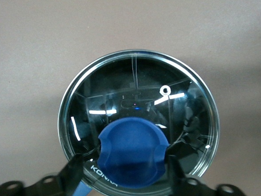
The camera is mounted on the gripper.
The blue knob seen at (132, 150) sits 13.8 cm from the camera.
Between the blue knob seen at (132, 150) and the spot at (138, 139), the distance is 1.0 cm.
In the real scene, the spot at (242, 181) and the spot at (142, 143) are separated by 23.7 cm, point to point.
In this photo, of the spot at (79, 130) and the spot at (41, 6), the more distant one is the spot at (41, 6).
In camera coordinates, the spot at (142, 143) has a depth of 13.7 cm.
